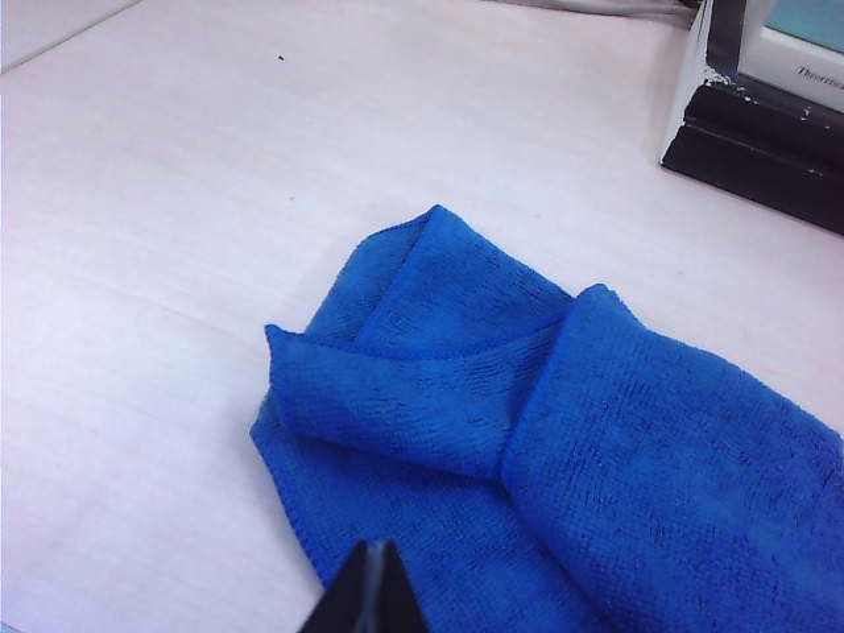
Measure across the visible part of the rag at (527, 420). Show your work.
Real size ≈ 18.5 cm
Opposite edges: (257, 420), (818, 420)
Size in pixels = 818 - 257 = 561 px
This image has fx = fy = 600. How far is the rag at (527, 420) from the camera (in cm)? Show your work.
Depth = focal length × real size / size in pixels = 600 × 18.5 / 561 = 19.8 cm
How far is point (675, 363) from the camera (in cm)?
19.7
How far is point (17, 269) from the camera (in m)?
0.221
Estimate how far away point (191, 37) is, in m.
0.342
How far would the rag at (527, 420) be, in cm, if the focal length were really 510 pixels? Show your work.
Depth = focal length × real size / size in pixels = 510 × 18.5 / 561 = 16.8 cm
